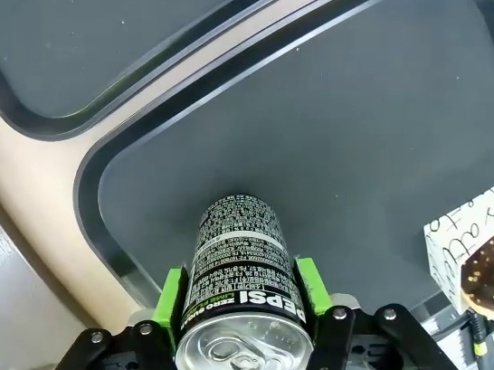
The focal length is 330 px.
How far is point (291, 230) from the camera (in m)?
0.221
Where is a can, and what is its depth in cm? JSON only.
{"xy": [245, 339], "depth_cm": 9.8}
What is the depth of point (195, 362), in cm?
10.3
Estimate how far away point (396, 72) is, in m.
0.177
